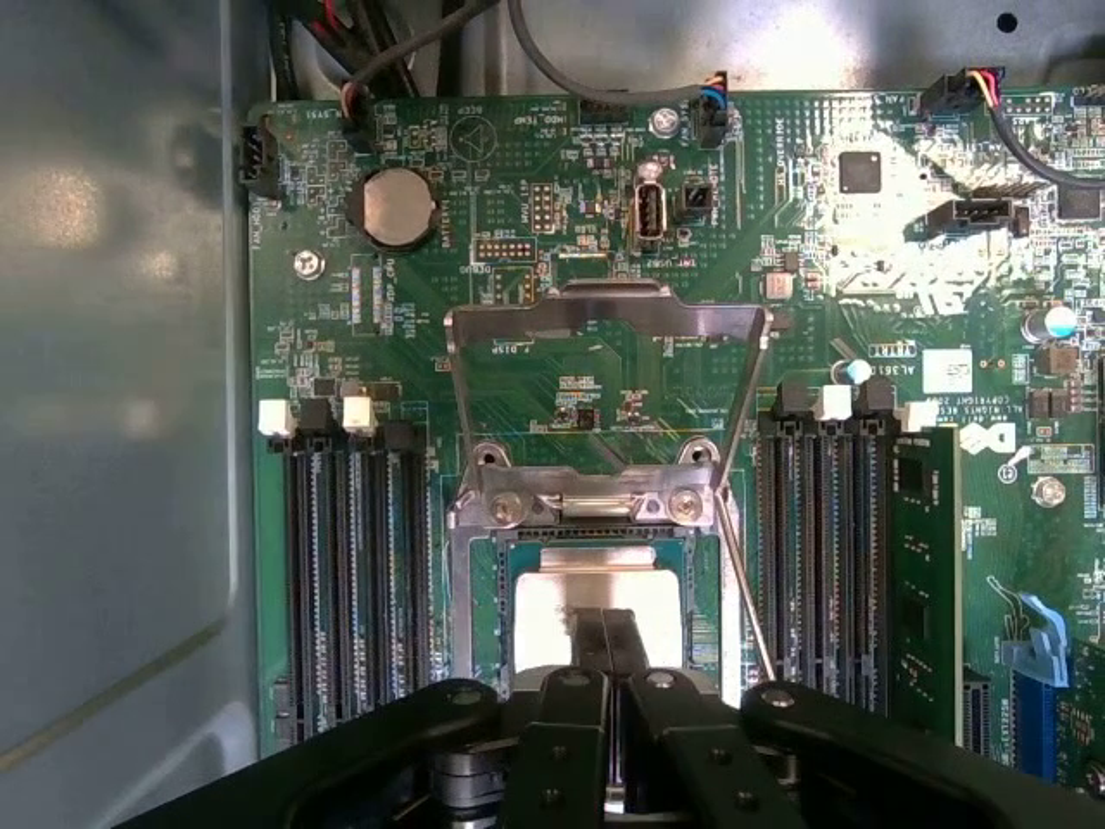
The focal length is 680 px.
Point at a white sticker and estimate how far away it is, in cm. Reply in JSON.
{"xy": [945, 367], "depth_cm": 17.9}
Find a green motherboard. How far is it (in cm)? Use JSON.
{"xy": [922, 525], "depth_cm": 15.9}
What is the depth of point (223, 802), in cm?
7.5
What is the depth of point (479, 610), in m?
0.177
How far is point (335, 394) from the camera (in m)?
0.180
